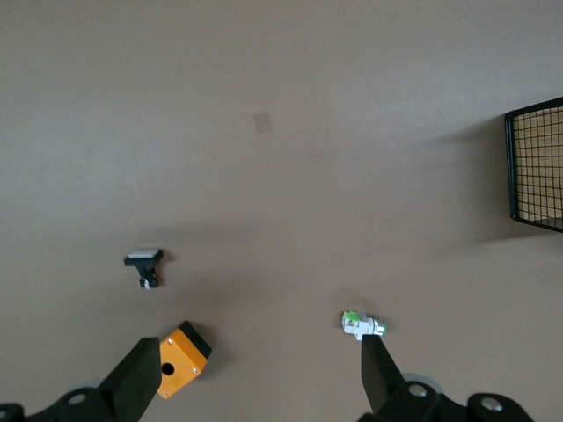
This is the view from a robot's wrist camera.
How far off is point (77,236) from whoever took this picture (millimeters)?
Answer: 563 millimeters.
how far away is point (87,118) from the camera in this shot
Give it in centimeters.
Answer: 52.9 centimeters.
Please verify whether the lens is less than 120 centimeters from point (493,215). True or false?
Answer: True.
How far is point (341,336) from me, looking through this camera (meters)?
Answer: 0.556 meters.
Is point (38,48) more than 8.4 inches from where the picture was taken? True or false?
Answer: True.
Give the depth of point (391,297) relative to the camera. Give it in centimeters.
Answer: 54.0 centimeters.
